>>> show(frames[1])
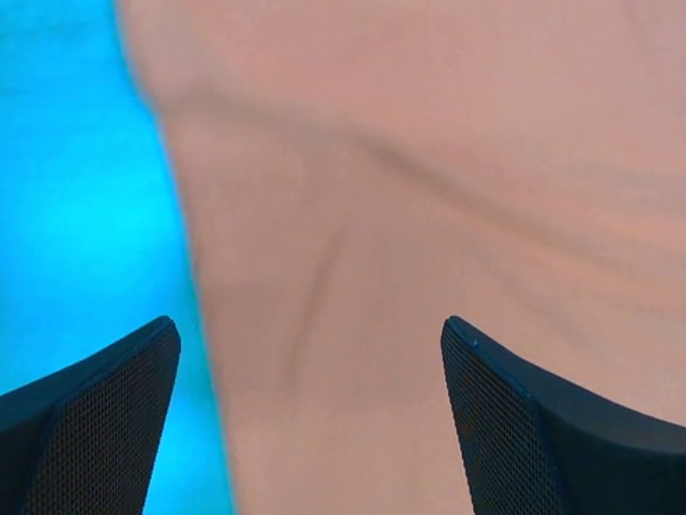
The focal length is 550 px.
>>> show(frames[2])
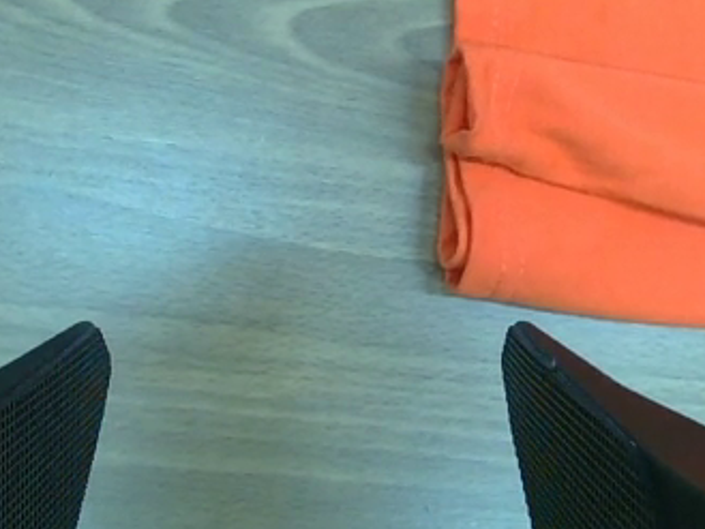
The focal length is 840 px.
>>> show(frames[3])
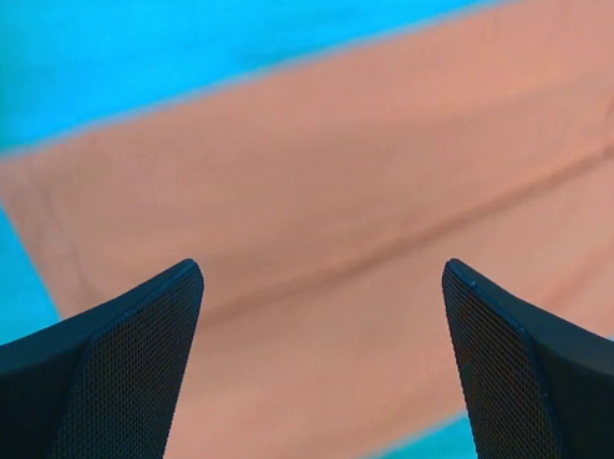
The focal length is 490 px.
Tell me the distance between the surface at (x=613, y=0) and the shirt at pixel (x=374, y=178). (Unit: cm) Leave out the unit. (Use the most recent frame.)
19.0

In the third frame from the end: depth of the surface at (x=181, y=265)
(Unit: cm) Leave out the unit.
26.0

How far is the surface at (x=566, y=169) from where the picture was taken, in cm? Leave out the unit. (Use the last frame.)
29.2

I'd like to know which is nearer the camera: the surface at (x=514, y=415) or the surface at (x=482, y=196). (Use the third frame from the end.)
surface at (x=514, y=415)

